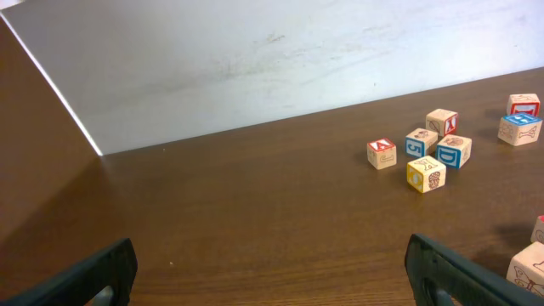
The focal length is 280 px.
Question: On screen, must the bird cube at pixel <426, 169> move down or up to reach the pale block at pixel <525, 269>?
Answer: Down.

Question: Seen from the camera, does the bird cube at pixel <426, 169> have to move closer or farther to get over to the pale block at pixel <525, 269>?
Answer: Closer.

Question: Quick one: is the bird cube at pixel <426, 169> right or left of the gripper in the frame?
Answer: Right.

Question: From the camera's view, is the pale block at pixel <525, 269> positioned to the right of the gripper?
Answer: Yep.

